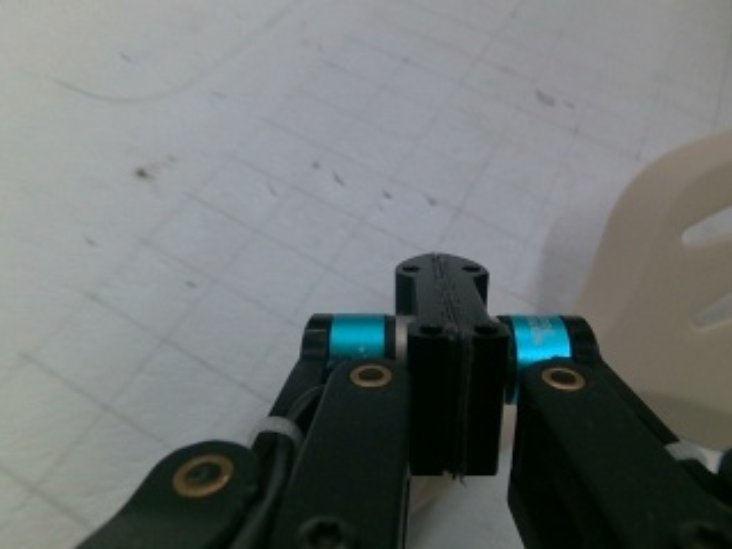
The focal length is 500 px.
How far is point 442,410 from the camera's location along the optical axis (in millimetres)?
75

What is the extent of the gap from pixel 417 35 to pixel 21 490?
0.198 m

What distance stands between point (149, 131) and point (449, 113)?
0.102 meters

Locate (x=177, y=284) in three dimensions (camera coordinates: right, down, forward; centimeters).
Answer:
(-5.0, 0.3, 13.4)

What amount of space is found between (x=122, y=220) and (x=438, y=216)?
92 millimetres

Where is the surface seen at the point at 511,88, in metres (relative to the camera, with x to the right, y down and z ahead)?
(0.057, -0.073, 0.191)

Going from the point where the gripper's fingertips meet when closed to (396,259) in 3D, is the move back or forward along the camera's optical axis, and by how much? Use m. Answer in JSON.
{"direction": "forward", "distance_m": 0.031}

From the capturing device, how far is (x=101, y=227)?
0.464ft

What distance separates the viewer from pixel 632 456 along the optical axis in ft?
0.173

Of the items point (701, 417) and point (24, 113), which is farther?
point (24, 113)

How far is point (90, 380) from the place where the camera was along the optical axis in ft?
0.389

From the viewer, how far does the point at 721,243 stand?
4.28 inches

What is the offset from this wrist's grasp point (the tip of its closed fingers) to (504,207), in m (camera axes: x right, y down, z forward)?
(0.030, -0.029, 0.045)

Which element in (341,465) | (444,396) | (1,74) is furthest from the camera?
(1,74)

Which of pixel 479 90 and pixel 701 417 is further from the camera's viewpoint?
pixel 479 90

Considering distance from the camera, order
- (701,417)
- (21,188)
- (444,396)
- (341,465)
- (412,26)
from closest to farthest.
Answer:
(341,465) → (444,396) → (701,417) → (21,188) → (412,26)

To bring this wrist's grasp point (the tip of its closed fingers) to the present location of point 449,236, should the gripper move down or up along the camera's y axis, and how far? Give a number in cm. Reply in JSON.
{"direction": "up", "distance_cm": 1.9}

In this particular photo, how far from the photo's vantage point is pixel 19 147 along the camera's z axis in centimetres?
15.5

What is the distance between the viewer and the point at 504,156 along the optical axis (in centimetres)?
17.0

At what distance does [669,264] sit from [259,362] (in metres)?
0.099

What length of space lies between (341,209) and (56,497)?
0.099 meters

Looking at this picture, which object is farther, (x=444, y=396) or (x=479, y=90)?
(x=479, y=90)

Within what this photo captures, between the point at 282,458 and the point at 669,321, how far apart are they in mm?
89

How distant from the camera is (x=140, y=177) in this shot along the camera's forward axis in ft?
0.501

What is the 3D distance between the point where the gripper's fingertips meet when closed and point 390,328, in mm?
35

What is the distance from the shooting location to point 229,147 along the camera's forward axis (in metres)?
0.162

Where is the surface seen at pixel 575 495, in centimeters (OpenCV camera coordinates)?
(2.3, 2.4, 5.3)
